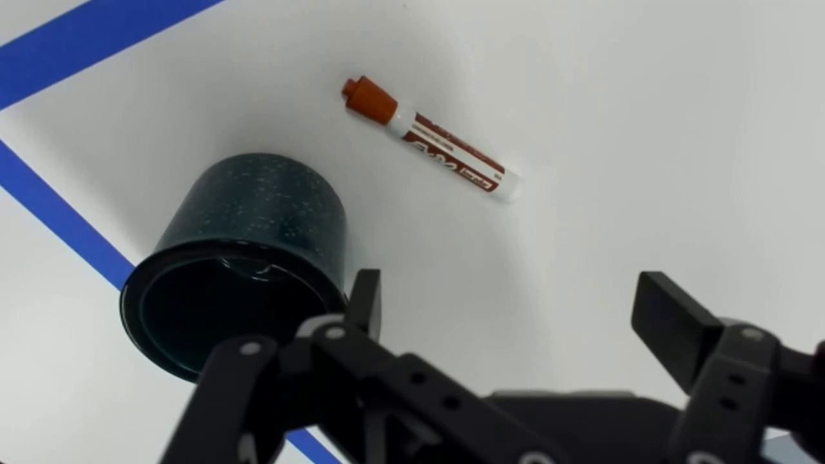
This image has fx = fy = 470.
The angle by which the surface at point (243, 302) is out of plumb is 1°.
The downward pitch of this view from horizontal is 54°.
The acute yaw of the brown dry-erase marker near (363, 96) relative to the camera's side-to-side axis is 36°.
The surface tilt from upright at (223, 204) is 2°.
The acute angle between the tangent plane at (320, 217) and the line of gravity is 4°.
